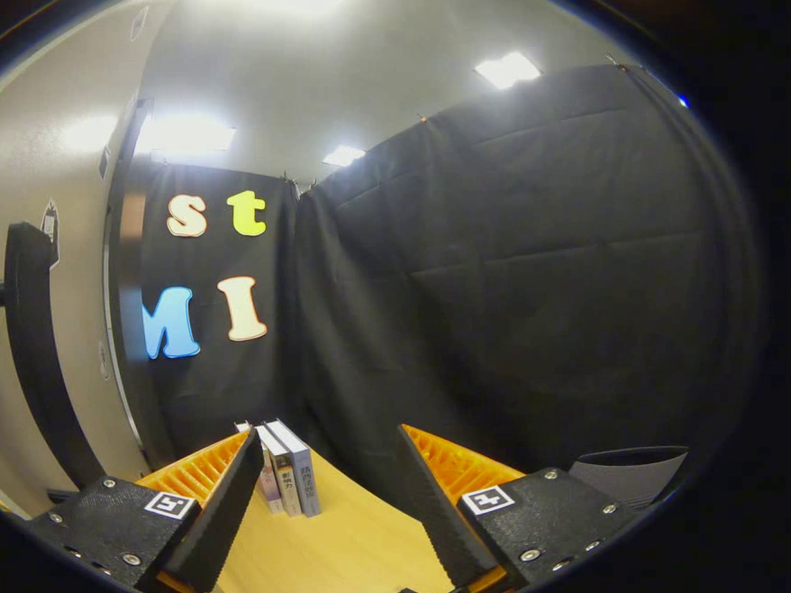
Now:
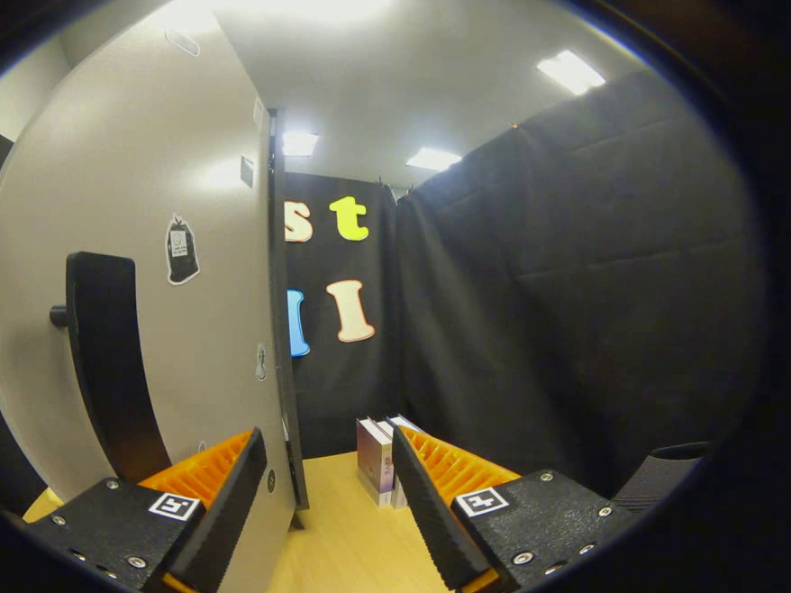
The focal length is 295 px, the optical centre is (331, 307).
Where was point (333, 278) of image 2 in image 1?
[225, 275]
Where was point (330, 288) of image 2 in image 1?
[220, 285]
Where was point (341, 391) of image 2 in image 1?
[236, 392]
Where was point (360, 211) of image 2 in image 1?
[259, 205]
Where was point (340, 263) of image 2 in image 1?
[234, 259]
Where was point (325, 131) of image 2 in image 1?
[244, 125]
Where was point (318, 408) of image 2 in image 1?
[215, 410]
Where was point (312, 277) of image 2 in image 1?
[202, 273]
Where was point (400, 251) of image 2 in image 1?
[298, 247]
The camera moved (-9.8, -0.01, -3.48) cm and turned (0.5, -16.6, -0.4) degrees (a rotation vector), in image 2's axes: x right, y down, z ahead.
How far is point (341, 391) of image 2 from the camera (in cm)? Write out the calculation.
Same point in image 1: (236, 392)
Lens distortion: too large to triangulate
Depth by eye ≈ 122.6 cm
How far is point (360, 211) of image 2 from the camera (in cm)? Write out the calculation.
Same point in image 1: (259, 205)
Lens distortion: too large to triangulate
Depth by eye ≈ 144.5 cm
